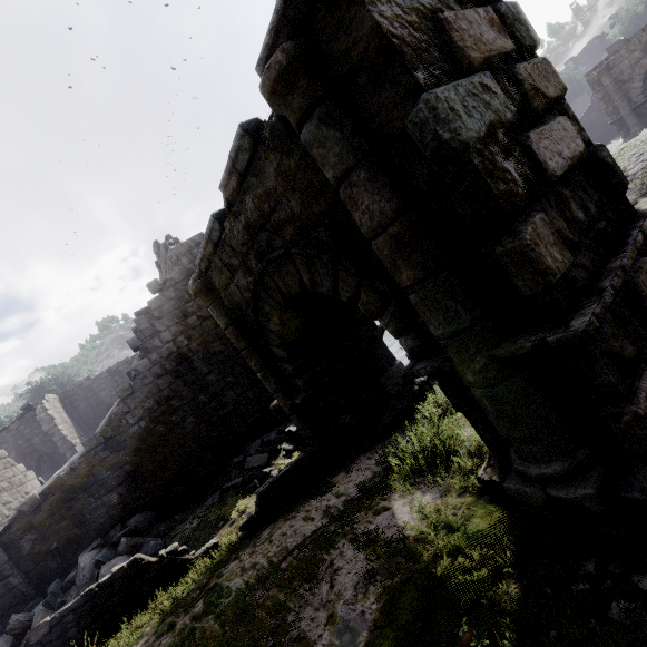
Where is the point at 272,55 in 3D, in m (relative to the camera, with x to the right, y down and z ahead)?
(-0.50, -2.65, 3.63)

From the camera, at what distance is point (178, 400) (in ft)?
39.6

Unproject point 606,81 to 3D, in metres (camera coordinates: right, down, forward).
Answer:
(19.19, -16.34, 24.17)

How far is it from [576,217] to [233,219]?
4740 millimetres

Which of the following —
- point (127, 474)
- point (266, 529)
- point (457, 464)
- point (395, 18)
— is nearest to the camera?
point (395, 18)

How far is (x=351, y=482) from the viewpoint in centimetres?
665

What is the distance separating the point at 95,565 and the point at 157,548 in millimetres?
1783

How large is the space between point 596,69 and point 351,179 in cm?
3214

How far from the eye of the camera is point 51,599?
8601 millimetres

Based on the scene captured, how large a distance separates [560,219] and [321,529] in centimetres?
504

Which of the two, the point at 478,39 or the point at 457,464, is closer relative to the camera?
the point at 478,39

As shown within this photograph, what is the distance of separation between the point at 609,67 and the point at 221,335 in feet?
101

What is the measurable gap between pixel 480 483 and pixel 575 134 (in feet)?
14.2

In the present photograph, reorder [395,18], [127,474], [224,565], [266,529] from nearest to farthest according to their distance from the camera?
1. [395,18]
2. [224,565]
3. [266,529]
4. [127,474]

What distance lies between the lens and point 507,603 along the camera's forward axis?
3.32 meters

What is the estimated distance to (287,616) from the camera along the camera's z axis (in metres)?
4.12

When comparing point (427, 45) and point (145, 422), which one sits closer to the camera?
point (427, 45)

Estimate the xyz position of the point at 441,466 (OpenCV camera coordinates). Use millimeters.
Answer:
(1814, 2195, 5355)

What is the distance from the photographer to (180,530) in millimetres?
9562

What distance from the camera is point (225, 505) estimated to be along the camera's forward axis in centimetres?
889

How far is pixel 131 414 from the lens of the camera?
11459mm

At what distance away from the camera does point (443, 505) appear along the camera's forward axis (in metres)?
4.67

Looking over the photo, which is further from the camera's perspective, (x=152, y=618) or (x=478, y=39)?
(x=152, y=618)
